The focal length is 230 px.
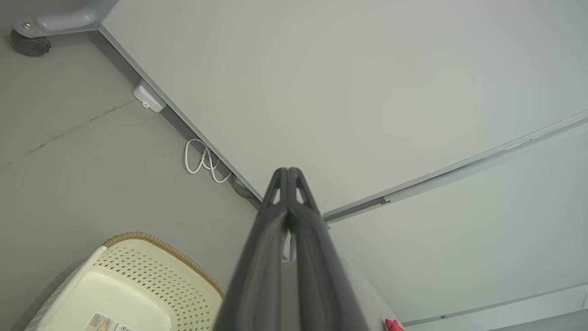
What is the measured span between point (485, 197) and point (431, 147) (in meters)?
0.337

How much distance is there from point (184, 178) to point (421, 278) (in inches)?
48.35

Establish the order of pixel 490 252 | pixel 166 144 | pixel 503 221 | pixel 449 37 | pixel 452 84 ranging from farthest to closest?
pixel 490 252
pixel 503 221
pixel 166 144
pixel 452 84
pixel 449 37

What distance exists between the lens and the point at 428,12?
53.2 centimetres

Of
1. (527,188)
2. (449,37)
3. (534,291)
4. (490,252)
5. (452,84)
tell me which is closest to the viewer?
(449,37)

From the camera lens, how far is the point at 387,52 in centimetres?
58.8

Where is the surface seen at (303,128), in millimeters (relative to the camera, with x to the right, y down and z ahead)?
(29, -99, 722)

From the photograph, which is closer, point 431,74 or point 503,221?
point 431,74

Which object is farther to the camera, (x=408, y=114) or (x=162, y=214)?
(x=408, y=114)

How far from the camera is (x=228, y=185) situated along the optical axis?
87.4 cm

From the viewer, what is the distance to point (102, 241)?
1.481 ft

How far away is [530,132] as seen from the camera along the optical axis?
0.678 m

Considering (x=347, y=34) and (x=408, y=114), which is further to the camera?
(x=408, y=114)

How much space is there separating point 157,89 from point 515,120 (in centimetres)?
109.8

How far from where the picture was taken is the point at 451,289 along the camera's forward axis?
1184 mm

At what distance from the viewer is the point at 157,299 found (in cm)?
46.9

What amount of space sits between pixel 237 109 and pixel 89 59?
0.425 m

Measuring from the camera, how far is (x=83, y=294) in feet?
1.237

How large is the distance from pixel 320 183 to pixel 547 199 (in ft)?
2.838

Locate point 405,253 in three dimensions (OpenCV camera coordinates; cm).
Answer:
(51.9, 44.7, 104.5)

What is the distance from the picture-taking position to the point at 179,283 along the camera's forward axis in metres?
0.454

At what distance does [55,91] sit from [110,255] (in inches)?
16.08

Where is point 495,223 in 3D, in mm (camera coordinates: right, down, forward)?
(820, 266, 894)
